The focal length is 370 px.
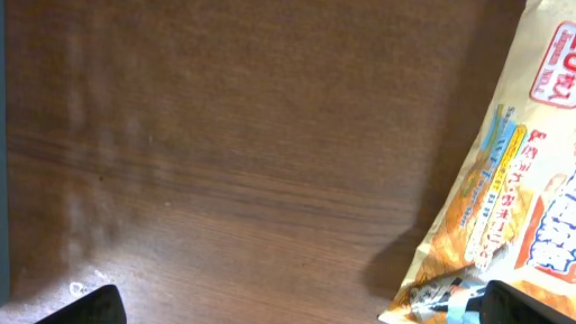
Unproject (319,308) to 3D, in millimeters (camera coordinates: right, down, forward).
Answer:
(23, 105, 255)

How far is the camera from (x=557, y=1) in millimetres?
173

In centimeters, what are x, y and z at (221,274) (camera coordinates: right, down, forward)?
(-4.7, 8.1, 26.2)

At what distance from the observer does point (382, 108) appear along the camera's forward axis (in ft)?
0.735

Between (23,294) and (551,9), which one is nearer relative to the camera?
(551,9)

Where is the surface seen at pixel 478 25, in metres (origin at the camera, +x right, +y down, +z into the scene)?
(0.111, -0.079, 0.207)

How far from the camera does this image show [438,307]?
0.686 ft

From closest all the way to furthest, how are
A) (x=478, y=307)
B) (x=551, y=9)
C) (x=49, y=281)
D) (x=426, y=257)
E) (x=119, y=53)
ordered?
(x=551, y=9), (x=478, y=307), (x=426, y=257), (x=119, y=53), (x=49, y=281)

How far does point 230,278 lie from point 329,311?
74 mm

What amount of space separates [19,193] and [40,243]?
0.134 ft

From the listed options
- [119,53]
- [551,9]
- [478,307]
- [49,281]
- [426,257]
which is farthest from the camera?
[49,281]

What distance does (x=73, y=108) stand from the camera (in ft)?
0.848

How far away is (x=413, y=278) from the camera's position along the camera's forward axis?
229 mm

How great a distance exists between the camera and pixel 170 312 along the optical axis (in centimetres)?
27.5

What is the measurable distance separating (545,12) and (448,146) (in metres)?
0.084

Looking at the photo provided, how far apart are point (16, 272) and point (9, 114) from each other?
124 millimetres

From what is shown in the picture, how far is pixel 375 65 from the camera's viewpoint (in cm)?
22.1

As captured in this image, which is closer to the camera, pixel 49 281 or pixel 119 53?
pixel 119 53

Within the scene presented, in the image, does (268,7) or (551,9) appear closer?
(551,9)

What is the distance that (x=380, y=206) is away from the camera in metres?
0.235

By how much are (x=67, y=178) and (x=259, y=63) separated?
6.44 inches

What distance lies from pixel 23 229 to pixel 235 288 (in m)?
0.169

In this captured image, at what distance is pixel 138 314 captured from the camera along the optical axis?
28.0 cm
